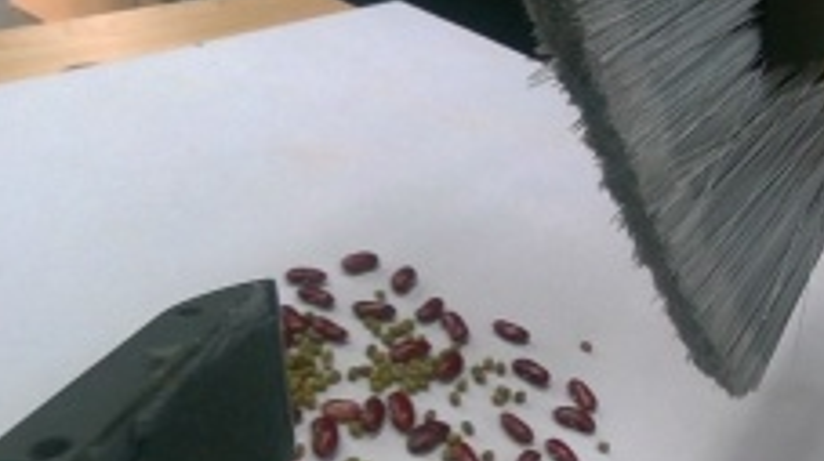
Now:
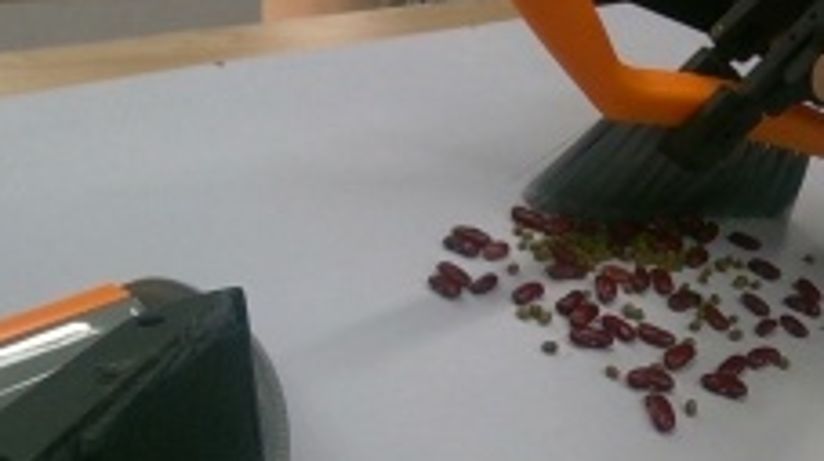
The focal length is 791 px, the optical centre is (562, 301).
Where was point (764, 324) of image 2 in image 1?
[524, 459]
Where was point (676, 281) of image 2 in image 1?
[420, 408]
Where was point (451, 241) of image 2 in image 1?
hidden
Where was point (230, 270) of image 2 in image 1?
out of view
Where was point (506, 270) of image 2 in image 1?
hidden
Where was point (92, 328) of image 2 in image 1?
out of view
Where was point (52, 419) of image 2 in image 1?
on the gripper
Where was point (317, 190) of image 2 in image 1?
out of view
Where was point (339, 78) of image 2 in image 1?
out of view
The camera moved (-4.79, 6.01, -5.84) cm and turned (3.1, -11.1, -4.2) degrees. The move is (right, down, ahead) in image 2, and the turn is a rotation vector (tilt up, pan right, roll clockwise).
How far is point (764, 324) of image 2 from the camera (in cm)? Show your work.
Same point in image 1: (524, 459)
Lens distortion: small
With the camera's turn undone = (524, 459) rotated by (-3.1, 11.1, 4.2) degrees = (665, 508)
Parallax in y = 508 - 324 = 184 px
Pixels from centre = 508 - 301 = 207 px
Depth = (focal length · move down - pixels from centre · move ahead) / parallax = (791 · 6.01 - 207 · (-5.84)) / 184 = (4753.91 - (-1208.88)) / 184 = 5962.79 / 184 = 32.4 cm
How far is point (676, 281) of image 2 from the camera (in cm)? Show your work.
Same point in image 1: (420, 408)
Lens distortion: small
With the camera's turn undone = (420, 408) rotated by (-3.1, 11.1, 4.2) degrees = (565, 445)
Parallax in y = 445 - 281 = 164 px
Pixels from centre = 445 - 301 = 144 px
Depth = (focal length · move down - pixels from centre · move ahead) / parallax = (791 · 6.01 - 144 · (-5.84)) / 164 = (4753.91 - (-840.96)) / 164 = 5594.87 / 164 = 34.1 cm
